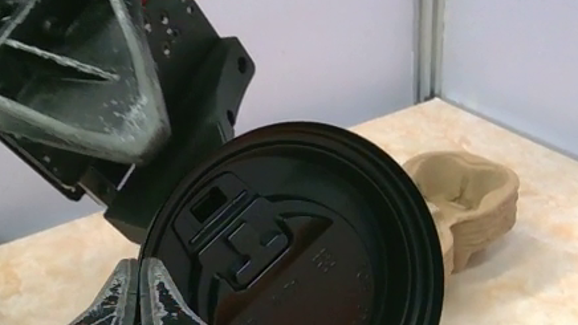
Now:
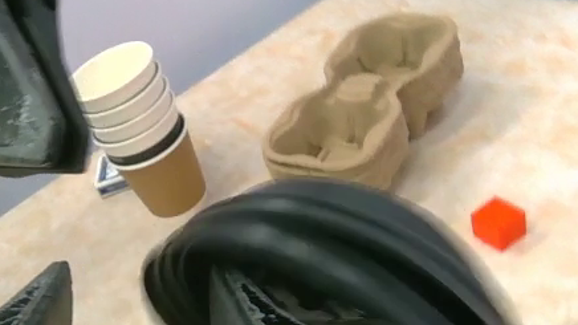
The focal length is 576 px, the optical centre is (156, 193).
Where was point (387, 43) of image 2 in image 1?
[448, 176]
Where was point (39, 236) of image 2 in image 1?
[69, 263]
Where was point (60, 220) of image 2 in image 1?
[93, 253]
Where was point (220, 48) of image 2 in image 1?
hidden
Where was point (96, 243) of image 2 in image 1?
hidden
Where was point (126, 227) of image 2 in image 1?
hidden
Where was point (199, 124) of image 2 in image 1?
hidden
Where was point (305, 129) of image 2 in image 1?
hidden
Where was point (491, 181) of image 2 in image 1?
out of view
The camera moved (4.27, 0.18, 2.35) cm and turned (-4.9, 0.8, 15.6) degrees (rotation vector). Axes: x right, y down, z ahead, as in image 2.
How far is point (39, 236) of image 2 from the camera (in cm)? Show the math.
Match in image 1: (69, 263)
Lens distortion: small
Without the rotation = (69, 263) rotated by (4.9, -0.8, -15.6) degrees = (77, 236)
Disparity in x = 77 - 39 = 38 px
Pixels from centre = 77 - 156 = -79 px
Depth = (focal length * move right - pixels from centre * move ahead) / disparity = (576 * 4.27 - (-79) * 2.35) / 38 = (2459.52 - (-185.65)) / 38 = 2645.17 / 38 = 69.6 cm
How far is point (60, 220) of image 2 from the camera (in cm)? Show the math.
Match in image 1: (93, 253)
Lens distortion: small
Without the rotation = (93, 253) rotated by (4.9, -0.8, -15.6) degrees = (97, 220)
Disparity in x = 97 - 60 = 37 px
Pixels from centre = 97 - 156 = -59 px
Depth = (focal length * move right - pixels from centre * move ahead) / disparity = (576 * 4.27 - (-59) * 2.35) / 37 = (2459.52 - (-138.65)) / 37 = 2598.17 / 37 = 70.2 cm
